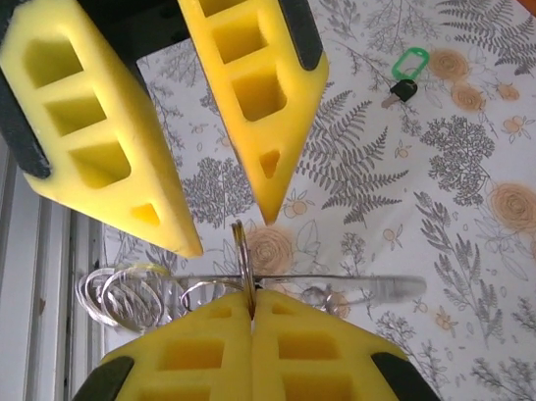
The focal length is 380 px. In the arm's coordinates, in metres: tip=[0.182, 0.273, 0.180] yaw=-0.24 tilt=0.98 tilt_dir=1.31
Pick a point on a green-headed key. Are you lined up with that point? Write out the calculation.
Green-headed key: at (409, 63)
Going straight down, the gripper lands at: (242, 361)
Error right in the image ≈ 0.159 m
Error up in the image ≈ 0.248 m
Image right, in the arm's axes = (cos(yaw), sin(yaw)) = (cos(-0.24), sin(-0.24)) = (0.971, -0.238)
Image up, in the arm's axes = (-sin(yaw), cos(yaw)) = (0.238, 0.971)
Move = error right × image right + error up × image up = 0.159 × (0.971, -0.238) + 0.248 × (0.238, 0.971) = (0.213, 0.203) m
Goal = tip + move = (0.182, 0.273) + (0.213, 0.203) = (0.395, 0.476) m
Distance to move = √(0.213² + 0.203²) = 0.294 m
Lined up (within 0.02 m)? 0.294 ≥ 0.02, so no
